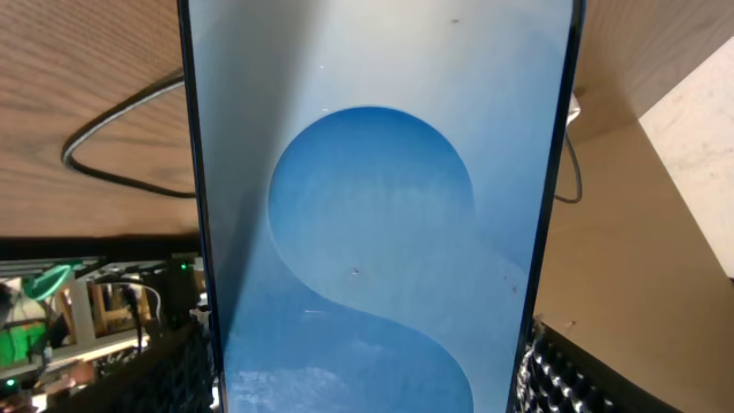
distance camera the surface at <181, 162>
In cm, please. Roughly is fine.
30 cm.

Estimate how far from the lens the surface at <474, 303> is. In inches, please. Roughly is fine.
3 in.

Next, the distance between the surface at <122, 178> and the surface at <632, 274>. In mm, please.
890 mm.

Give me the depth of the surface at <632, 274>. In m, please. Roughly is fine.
0.76 m.

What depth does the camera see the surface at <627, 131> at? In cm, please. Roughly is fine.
80 cm.

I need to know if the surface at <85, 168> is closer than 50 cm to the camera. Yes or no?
Yes.

